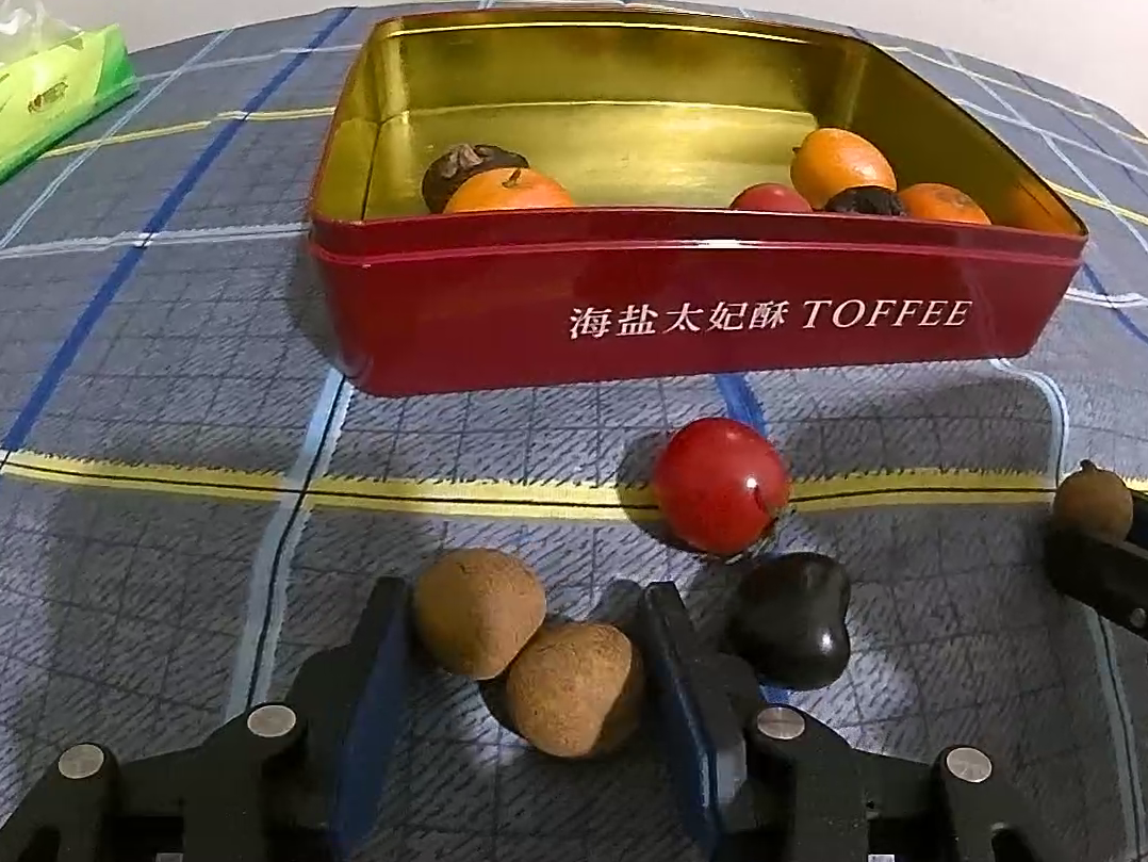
how wide would u say the red fruit at <720, 486> is
(Unit: inches)
Answer:
1.1
What's the length of the vector from the black fruit at <794, 619> to the green tissue pack at <31, 111> in inches?
Answer:
17.2
Which sits further from the lens, the black fruit at <794, 619> or the green tissue pack?
Answer:
green tissue pack
Which has the larger distance to the camera, the red fruit at <720, 486> or the red toffee tin?
Answer:
red toffee tin
